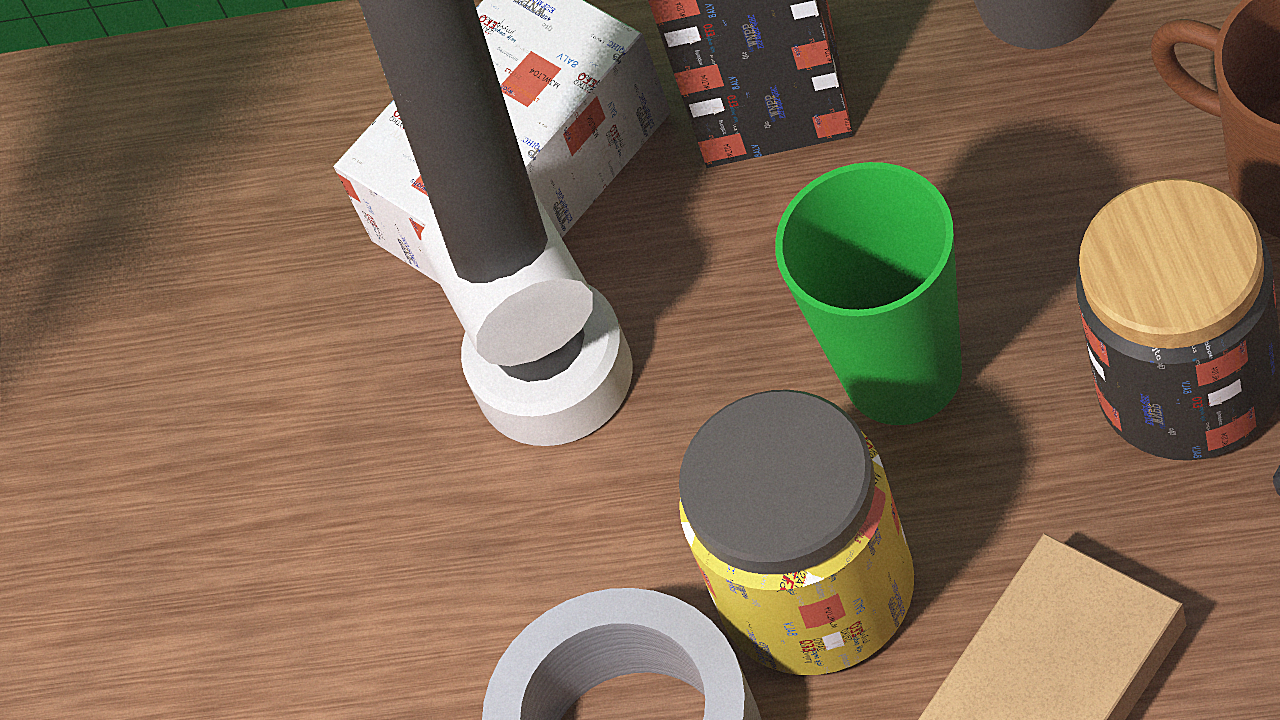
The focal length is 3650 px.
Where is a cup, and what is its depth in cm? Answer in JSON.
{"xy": [873, 263], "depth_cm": 154.1}
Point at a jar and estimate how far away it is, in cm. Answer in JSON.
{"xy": [795, 532], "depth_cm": 142.1}
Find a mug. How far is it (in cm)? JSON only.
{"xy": [1237, 85], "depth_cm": 155.6}
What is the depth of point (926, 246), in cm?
151.8
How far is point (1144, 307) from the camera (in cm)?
143.6
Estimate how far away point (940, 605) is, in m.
1.510
